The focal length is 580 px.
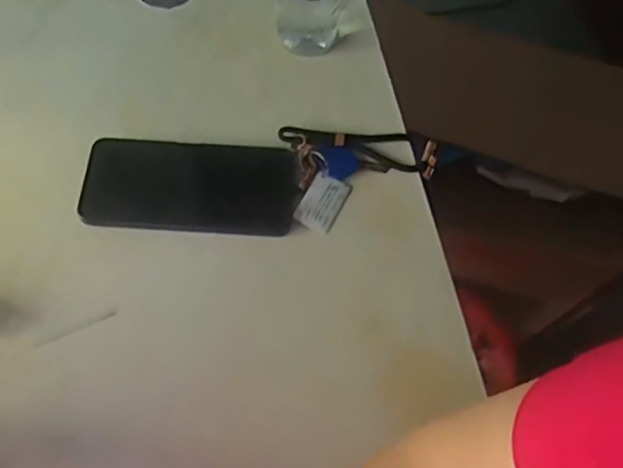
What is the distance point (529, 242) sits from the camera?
0.96 m

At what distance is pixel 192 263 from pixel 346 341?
12.7 centimetres

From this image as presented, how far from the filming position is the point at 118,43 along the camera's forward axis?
518mm

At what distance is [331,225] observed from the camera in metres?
0.46

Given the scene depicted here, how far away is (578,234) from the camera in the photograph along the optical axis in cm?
94.7

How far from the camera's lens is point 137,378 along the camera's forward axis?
1.300ft

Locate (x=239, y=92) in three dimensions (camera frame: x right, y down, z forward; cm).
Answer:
(-6.6, -12.9, 52.7)

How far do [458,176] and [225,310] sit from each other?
1.906 ft

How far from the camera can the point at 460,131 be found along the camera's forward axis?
1.52 m

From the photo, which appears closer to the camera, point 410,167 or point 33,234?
point 33,234

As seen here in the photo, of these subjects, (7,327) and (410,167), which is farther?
(410,167)

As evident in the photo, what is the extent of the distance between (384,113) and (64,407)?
1.151 ft

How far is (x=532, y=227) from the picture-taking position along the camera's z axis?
0.95 m

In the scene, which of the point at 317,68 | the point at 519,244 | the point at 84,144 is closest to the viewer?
the point at 84,144

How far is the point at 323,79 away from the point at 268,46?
0.205ft

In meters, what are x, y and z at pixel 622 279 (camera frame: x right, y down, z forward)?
(0.513, 0.075, 0.976)

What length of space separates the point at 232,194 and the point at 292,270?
0.253ft

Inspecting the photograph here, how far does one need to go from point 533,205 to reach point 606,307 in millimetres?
242

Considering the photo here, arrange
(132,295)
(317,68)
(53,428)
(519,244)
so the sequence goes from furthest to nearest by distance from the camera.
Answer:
(519,244) > (317,68) > (132,295) > (53,428)

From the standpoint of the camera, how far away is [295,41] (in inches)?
20.85

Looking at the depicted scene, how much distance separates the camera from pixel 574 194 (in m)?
0.90

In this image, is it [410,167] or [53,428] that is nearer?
[53,428]

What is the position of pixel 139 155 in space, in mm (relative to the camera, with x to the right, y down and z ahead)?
(-139, -63, 465)
